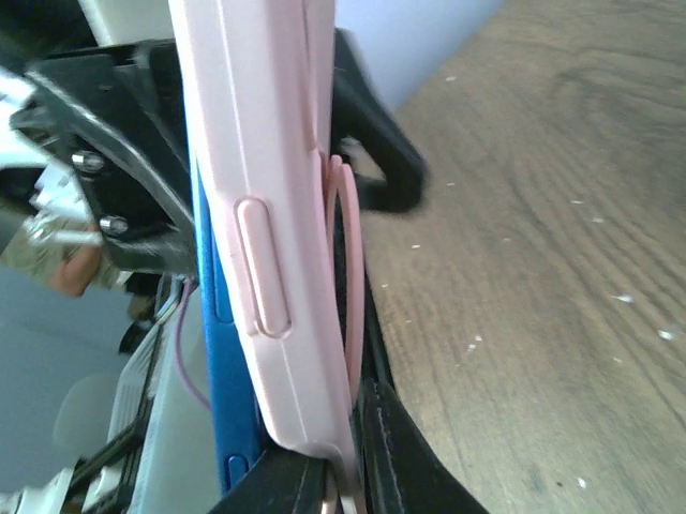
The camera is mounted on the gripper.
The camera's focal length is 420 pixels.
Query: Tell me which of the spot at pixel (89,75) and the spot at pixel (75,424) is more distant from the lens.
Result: The spot at pixel (75,424) is more distant.
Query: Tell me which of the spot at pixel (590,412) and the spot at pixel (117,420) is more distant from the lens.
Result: The spot at pixel (117,420) is more distant.
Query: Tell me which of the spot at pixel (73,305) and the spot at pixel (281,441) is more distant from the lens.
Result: The spot at pixel (73,305) is more distant.
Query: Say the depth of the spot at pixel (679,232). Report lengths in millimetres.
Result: Roughly 272 millimeters from the viewpoint.
